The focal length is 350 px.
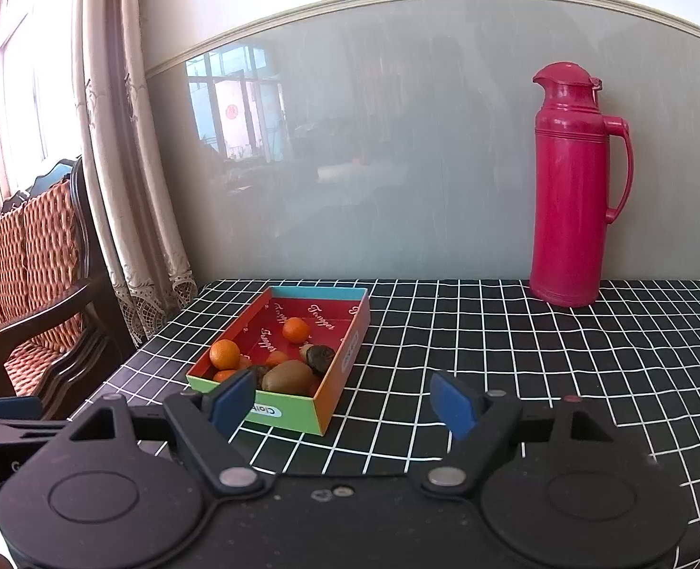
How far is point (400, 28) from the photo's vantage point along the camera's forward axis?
1.634 feet

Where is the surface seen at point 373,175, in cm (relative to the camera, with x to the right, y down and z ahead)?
(4.4, -20.0, 62.9)

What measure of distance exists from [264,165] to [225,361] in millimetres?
434

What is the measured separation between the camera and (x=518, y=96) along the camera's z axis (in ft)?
1.616

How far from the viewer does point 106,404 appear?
0.241 ft

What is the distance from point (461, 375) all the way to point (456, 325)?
0.364 feet

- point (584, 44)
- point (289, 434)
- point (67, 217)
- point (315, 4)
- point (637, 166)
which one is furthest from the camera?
point (67, 217)

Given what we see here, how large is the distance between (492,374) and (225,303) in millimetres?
505

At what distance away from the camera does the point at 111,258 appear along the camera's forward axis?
694 mm

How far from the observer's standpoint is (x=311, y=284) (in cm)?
69.6

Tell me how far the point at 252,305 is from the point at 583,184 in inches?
20.91

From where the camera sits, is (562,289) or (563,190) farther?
(562,289)

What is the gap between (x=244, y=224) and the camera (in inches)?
29.42

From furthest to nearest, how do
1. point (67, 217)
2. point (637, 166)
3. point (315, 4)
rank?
point (67, 217)
point (315, 4)
point (637, 166)

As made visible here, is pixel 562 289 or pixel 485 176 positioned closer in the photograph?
pixel 562 289

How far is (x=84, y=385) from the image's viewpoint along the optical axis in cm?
68.9

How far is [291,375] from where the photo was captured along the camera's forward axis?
38.4cm

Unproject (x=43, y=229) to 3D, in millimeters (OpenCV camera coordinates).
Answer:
(-953, -177, 787)

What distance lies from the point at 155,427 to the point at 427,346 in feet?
1.408

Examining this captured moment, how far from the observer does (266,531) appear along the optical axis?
0.042 m

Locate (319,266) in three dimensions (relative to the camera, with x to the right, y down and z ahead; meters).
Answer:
(-0.064, -0.038, 0.737)

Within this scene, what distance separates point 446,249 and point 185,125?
2.067ft

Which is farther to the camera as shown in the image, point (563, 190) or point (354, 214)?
point (354, 214)
